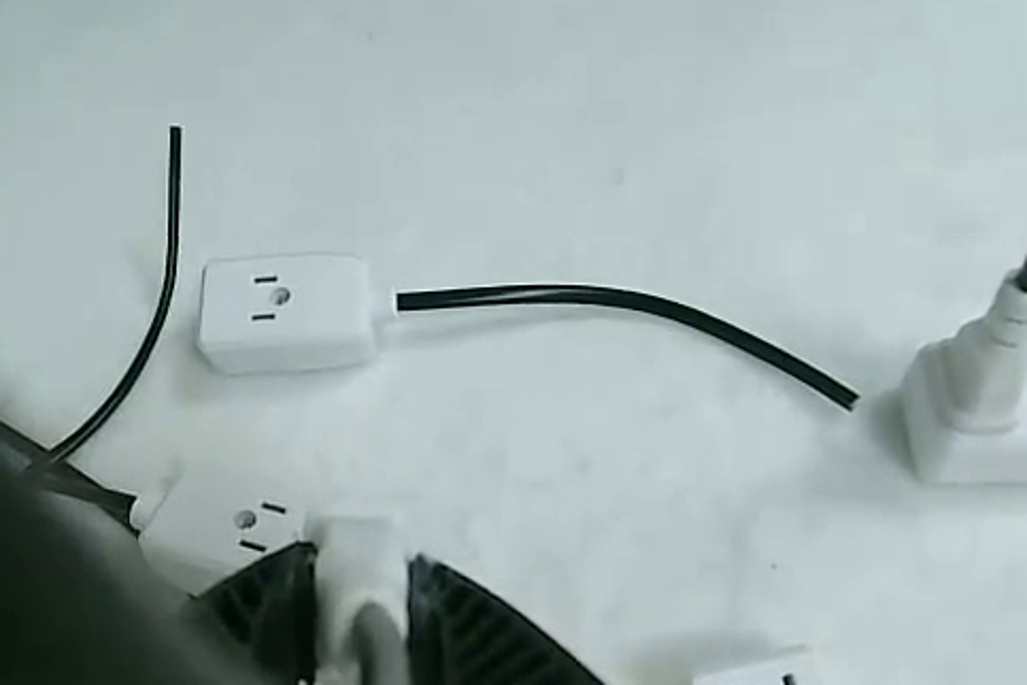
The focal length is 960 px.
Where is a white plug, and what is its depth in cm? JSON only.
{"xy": [277, 313], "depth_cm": 27.3}
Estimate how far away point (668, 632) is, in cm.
22.7
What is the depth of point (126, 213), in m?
0.328
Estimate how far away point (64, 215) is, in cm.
33.4
